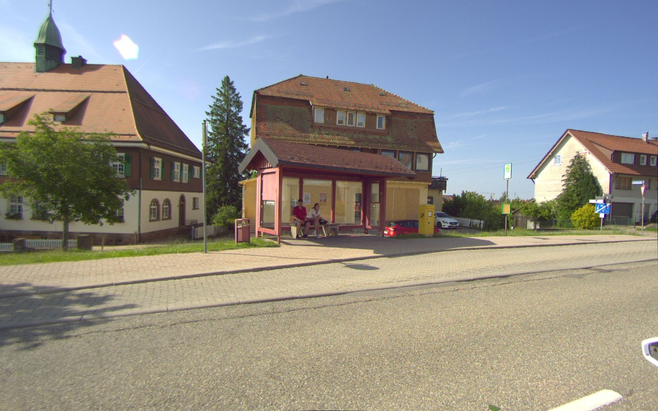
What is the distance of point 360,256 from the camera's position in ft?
29.9

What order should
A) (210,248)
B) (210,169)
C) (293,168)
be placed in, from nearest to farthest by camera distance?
(210,248) < (293,168) < (210,169)

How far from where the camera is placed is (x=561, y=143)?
42364 mm

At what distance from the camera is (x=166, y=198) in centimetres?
3274

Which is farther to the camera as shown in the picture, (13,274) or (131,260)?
(131,260)

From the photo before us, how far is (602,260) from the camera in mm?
10052

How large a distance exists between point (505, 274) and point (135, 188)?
93.2 feet

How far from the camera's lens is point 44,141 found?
20.5 metres

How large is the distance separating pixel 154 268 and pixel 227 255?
1712 millimetres

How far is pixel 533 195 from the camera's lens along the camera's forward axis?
4594 centimetres

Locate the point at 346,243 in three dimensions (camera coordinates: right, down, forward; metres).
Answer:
(0.48, 1.09, 10.84)

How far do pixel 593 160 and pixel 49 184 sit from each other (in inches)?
1990

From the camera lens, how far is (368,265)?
27.0 ft

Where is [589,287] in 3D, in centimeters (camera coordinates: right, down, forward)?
(501, 149, 656)

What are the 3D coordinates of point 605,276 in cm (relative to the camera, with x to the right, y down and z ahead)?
(635, 152, 781)

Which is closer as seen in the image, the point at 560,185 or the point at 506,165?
the point at 506,165

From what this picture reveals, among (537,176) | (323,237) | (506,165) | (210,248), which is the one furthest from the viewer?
(537,176)

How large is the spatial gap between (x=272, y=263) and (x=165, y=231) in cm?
2878

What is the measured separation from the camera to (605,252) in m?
11.9

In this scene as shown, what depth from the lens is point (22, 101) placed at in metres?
30.2

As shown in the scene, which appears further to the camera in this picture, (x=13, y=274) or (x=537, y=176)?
(x=537, y=176)

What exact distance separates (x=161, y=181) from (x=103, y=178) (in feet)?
27.9

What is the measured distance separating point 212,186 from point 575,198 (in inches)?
2004
